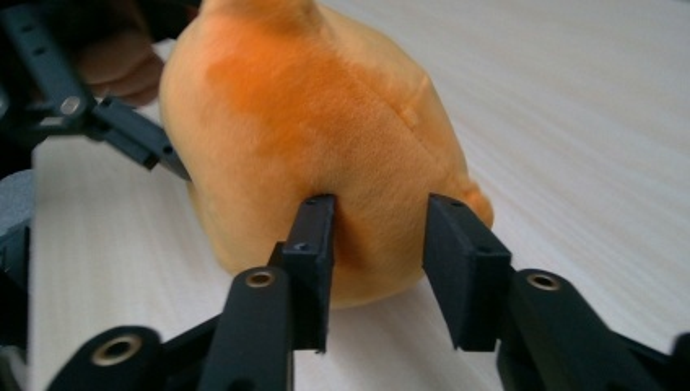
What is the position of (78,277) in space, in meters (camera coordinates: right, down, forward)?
(-0.176, 0.055, 0.233)

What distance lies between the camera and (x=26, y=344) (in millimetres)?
349

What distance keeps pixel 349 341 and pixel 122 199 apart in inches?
8.29

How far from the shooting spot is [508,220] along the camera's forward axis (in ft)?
0.689

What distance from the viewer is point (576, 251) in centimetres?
19.2

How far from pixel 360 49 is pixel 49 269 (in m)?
0.269

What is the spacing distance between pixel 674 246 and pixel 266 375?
23.1 cm

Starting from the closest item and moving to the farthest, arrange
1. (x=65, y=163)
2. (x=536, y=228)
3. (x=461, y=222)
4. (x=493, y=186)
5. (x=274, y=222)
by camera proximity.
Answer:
(x=461, y=222)
(x=274, y=222)
(x=536, y=228)
(x=493, y=186)
(x=65, y=163)

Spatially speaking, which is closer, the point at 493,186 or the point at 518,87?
the point at 493,186

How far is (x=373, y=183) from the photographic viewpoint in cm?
9.8

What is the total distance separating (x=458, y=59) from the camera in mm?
321

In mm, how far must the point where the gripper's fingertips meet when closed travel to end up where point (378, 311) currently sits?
94

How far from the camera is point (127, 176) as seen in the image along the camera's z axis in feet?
0.954

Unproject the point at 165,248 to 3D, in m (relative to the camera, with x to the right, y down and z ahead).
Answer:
(-0.121, 0.036, 0.237)

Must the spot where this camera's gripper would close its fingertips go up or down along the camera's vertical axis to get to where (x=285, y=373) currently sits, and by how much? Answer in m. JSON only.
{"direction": "down", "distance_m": 0.017}

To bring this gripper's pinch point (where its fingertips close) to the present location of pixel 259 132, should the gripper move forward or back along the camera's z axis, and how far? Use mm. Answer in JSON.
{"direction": "back", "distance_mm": 19}

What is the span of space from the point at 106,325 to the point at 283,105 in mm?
197

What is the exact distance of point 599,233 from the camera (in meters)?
0.196

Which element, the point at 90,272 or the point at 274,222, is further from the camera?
the point at 90,272

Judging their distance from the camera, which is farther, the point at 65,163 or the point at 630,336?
the point at 65,163

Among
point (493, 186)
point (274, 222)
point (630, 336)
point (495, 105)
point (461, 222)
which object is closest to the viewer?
point (461, 222)

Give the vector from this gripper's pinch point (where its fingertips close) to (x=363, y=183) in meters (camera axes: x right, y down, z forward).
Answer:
(-0.004, -0.010, -0.014)

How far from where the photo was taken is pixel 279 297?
0.201ft

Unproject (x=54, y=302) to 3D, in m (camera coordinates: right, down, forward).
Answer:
(-0.185, 0.068, 0.223)

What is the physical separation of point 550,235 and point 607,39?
0.725 feet

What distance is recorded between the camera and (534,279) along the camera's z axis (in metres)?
0.067

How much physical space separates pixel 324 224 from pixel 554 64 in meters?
0.304
